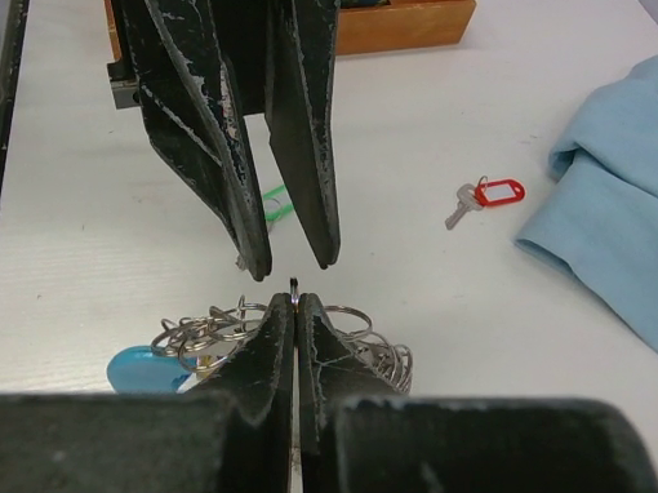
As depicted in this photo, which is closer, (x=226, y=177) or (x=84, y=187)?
(x=226, y=177)

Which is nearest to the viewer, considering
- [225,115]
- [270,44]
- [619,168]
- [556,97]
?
[225,115]

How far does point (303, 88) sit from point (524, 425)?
0.129 metres

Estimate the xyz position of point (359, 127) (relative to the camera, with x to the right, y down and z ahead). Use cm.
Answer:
(2.6, -10.6, 44.7)

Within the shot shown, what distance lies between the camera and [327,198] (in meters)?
0.152

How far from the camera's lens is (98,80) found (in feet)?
1.401

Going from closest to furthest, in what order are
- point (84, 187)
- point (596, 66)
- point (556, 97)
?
point (84, 187)
point (556, 97)
point (596, 66)

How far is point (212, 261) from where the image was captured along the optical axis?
356 millimetres

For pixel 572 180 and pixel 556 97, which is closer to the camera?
pixel 572 180

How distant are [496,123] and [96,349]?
0.391m

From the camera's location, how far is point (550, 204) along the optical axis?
39.7cm

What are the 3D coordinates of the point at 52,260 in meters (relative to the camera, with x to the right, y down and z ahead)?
(-0.191, 0.009, 0.336)

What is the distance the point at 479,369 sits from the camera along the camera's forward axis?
0.348 m

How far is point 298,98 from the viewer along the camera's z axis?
5.87 inches

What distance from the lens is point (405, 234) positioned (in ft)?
1.298

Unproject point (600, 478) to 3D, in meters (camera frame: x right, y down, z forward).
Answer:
(0.017, 0.014, 0.032)

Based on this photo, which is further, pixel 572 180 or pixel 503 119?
pixel 503 119

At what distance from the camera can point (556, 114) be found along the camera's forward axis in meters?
0.499

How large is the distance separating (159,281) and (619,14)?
61.4 cm

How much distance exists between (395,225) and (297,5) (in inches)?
10.56

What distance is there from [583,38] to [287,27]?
0.550 metres

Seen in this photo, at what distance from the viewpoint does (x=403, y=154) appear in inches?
17.28

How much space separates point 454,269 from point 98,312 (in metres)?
0.256
